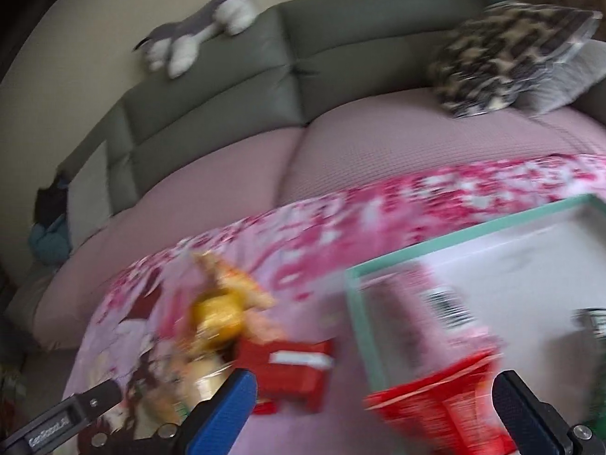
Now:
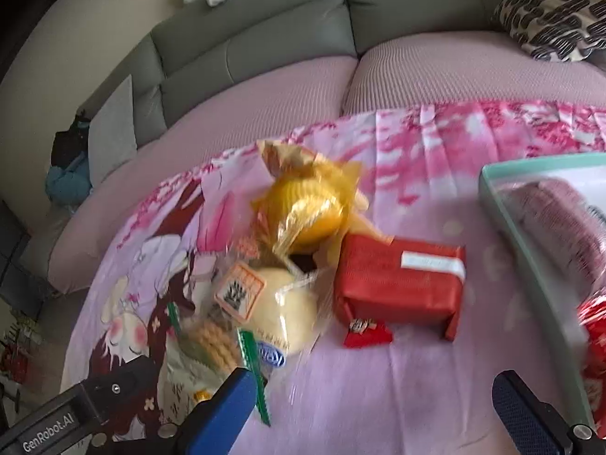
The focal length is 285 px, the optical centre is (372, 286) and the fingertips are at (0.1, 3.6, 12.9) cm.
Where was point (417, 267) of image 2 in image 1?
[284, 362]
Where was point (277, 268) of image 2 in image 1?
[203, 361]
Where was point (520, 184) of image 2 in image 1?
[383, 278]
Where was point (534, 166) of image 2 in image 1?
[401, 257]
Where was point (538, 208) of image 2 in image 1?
[382, 304]
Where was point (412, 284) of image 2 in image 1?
[280, 375]
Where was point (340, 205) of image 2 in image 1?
[236, 317]
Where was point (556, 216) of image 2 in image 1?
[393, 310]
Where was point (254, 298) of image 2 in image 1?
[187, 382]
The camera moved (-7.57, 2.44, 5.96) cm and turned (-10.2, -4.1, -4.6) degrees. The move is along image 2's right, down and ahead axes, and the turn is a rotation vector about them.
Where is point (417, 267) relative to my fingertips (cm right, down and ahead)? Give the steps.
In image 1: (284, 362)
Lens distortion: too large to triangulate
Depth ~ 14.5 cm
Right of the camera = (x - centre x) * depth / focal length = (417 - 372) * 14.5 / 285 = 2.3 cm
Down from the camera = (y - centre y) * depth / focal length = (267 - 286) * 14.5 / 285 = -1.0 cm
Offset = (right, down, depth) - fingertips = (2.3, -1.0, 14.5) - (0.1, 3.6, 12.9) = (2.2, -4.6, 1.6) cm
If I closed now, would that point be between the fingertips? no
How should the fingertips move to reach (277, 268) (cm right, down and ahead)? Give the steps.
In image 1: (203, 361)
Lens distortion: too large to triangulate
Depth ~ 15.3 cm
Right of the camera ~ -5.3 cm
Down from the camera ~ -1.0 cm
Offset = (right, down, depth) - fingertips = (-5.3, -1.0, 15.3) - (0.1, 3.6, 12.9) = (-5.4, -4.6, 2.4) cm
If I closed now, would that point be between the fingertips? no
